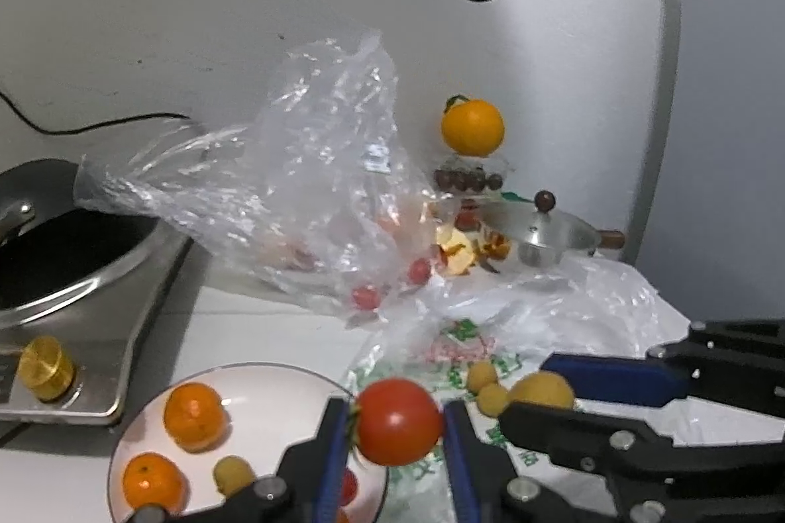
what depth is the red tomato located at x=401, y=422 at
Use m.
0.110 m
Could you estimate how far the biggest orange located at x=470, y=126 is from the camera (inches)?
21.3 in
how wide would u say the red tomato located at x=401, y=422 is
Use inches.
1.0 in
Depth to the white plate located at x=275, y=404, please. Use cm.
28.2 cm
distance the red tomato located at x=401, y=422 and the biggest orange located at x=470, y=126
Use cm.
53.7 cm
